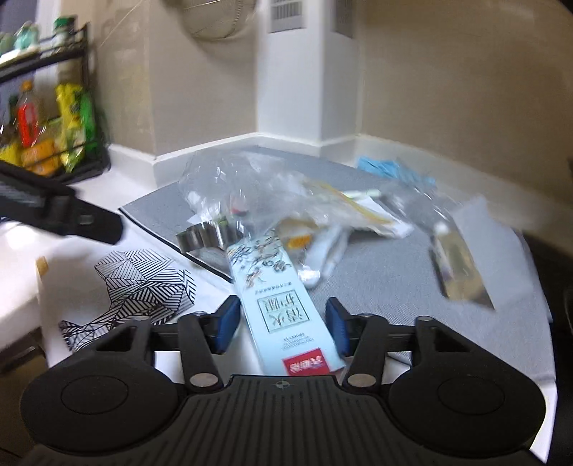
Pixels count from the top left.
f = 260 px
Give me the range from the camera to the spot at x=179, y=159.
15.8in

Find the real distance, not the image one, between the spot at x=303, y=27 and the spot at x=384, y=200.
12.9in

Which of the spot at x=384, y=200 and the spot at x=63, y=284 is at the front, depth-wise?
the spot at x=63, y=284

Straight-line distance, the spot at x=179, y=159 to the spot at x=63, y=284?
11.0in

how far away is the spot at x=381, y=71 from the camera in this shot
16.7in

How far back from the lens is the spot at x=303, y=27?
13.7in

